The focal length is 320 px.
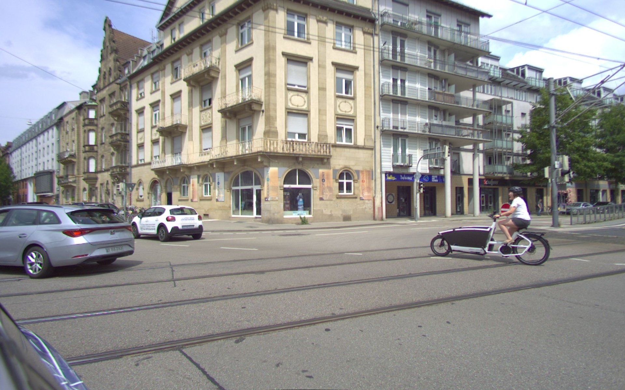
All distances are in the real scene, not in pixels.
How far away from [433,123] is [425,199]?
28.9 ft

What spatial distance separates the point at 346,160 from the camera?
2426 centimetres

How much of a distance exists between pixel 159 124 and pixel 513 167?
125ft

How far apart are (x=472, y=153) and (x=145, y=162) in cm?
3557

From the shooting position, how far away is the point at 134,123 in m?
36.4

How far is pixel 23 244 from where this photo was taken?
21.0 feet

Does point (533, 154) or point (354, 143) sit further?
point (533, 154)

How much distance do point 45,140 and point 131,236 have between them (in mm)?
75898

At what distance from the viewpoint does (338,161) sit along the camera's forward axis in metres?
24.0

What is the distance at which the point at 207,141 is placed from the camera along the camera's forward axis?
27.0m

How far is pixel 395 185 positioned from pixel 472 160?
1144cm

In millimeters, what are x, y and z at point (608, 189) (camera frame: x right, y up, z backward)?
(44970, 688, -48492)

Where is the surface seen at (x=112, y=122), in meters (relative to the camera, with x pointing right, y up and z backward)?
(-24.43, 8.76, -40.63)

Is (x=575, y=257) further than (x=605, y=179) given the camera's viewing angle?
No

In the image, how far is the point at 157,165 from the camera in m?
30.6

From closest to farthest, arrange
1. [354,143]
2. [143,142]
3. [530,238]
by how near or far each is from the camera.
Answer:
[530,238] < [354,143] < [143,142]

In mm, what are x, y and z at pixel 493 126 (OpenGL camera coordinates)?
(20928, 7403, -36570)

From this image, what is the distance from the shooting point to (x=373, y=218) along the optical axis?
25200 mm

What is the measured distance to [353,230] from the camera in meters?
17.8

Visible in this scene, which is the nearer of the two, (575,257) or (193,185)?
(575,257)

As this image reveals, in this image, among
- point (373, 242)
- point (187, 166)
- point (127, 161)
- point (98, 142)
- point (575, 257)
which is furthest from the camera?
point (98, 142)

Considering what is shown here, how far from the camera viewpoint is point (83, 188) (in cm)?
4807

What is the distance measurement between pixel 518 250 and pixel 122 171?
40.9 meters
